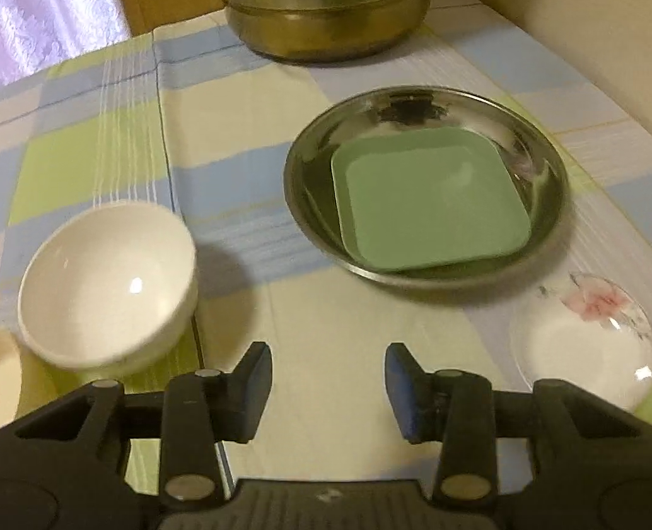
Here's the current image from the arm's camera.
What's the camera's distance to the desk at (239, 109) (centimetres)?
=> 45.9 centimetres.
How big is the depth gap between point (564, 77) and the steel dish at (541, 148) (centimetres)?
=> 11.9 centimetres.
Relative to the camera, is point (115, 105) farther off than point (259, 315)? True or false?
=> True.
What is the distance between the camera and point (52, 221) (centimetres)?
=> 38.7 centimetres.
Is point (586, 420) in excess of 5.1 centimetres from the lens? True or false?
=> True.
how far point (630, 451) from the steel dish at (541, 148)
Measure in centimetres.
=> 32.8 centimetres.
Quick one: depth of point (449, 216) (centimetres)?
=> 34.8 centimetres.
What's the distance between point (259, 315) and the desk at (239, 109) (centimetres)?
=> 24.4 centimetres.
